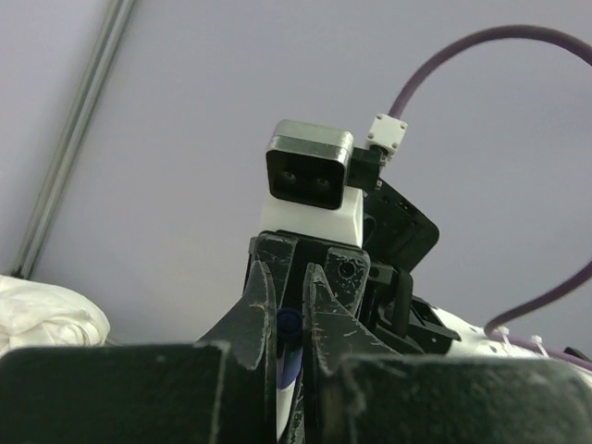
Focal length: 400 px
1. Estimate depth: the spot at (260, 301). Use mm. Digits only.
104
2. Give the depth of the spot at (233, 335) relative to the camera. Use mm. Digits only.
84
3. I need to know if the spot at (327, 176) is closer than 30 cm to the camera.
yes
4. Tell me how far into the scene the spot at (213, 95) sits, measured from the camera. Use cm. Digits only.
69.7
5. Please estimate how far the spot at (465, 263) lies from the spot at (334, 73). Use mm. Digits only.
380
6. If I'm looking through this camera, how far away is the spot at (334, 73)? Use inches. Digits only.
25.7
